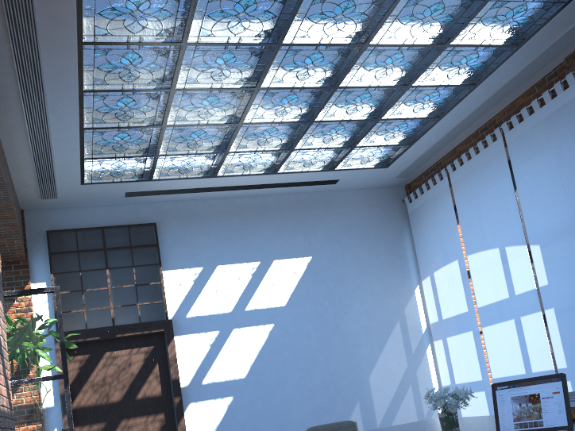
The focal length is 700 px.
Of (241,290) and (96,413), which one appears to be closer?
(96,413)

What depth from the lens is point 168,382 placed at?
8.66 metres

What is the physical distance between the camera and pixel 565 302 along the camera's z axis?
694 cm

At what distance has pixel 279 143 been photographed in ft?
26.1

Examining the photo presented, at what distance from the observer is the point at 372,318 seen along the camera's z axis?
9576 millimetres

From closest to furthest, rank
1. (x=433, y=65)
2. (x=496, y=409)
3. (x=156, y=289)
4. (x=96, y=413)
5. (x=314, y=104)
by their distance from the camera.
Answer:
(x=496, y=409), (x=433, y=65), (x=314, y=104), (x=96, y=413), (x=156, y=289)

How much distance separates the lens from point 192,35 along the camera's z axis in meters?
5.54

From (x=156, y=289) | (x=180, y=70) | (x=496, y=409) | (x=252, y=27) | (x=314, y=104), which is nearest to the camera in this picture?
(x=496, y=409)

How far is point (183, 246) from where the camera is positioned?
30.1 ft

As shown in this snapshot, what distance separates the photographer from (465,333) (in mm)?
8802

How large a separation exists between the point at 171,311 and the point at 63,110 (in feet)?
10.9

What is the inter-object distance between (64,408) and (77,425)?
105 inches

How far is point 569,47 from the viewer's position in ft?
22.0

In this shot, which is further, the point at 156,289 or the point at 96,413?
the point at 156,289

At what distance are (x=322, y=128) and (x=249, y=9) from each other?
2.57 m

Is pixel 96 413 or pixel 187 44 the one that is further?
pixel 96 413

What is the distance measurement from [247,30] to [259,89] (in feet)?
3.37

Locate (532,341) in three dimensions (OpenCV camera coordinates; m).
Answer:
(2.66, 1.37, 7.49)

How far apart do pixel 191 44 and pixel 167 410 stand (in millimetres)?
4783

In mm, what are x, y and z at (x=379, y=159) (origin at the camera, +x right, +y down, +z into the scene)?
(1174, -706, 9061)

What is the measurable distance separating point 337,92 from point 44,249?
4203 millimetres

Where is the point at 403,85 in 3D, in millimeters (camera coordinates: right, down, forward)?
(1140, -1268, 6990)

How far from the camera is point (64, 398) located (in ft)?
19.1
